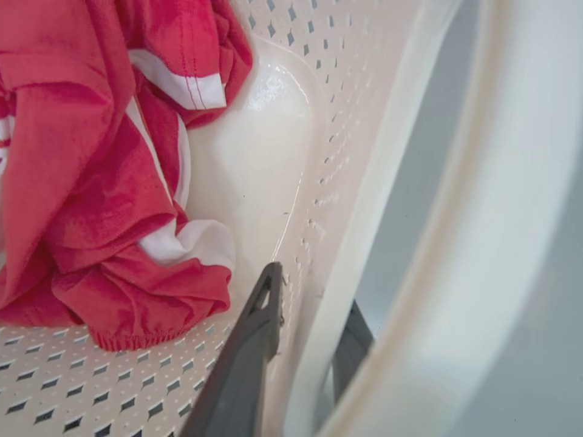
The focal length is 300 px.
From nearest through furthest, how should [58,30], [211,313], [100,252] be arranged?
[58,30], [100,252], [211,313]

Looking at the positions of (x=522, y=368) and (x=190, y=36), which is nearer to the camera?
(x=190, y=36)

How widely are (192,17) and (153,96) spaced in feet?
0.128

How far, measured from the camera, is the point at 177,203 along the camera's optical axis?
0.472 ft

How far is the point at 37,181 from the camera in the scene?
0.111 metres

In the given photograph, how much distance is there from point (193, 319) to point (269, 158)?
91 millimetres

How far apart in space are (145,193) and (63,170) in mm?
30

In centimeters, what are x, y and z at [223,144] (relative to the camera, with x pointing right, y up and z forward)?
(-3.7, 4.0, 16.3)

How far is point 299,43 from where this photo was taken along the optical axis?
13.8 centimetres

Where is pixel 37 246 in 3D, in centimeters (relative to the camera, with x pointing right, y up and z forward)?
(-11.2, -1.2, 12.8)

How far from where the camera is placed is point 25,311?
0.135m

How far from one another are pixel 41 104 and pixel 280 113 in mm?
103

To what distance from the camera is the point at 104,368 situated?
5.08 inches

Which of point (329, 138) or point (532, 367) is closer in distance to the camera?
point (329, 138)

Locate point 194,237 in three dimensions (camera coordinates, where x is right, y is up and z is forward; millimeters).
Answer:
(-46, -9, 141)

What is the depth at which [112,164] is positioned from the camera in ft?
0.401

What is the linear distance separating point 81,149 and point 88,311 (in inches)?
2.79

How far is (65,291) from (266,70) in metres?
0.143

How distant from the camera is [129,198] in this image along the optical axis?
0.125 meters

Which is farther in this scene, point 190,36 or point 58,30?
point 190,36

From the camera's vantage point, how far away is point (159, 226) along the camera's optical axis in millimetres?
130

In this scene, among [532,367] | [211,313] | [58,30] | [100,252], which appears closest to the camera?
[58,30]

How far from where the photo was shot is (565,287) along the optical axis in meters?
0.190
